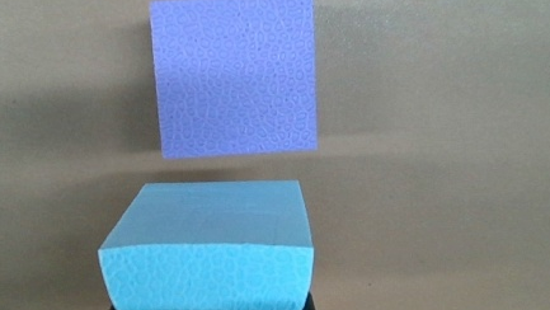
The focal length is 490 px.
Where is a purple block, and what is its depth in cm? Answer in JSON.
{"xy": [234, 56], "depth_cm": 18.0}
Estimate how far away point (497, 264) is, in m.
0.265
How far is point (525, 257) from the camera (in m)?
0.265
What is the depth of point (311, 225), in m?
0.258
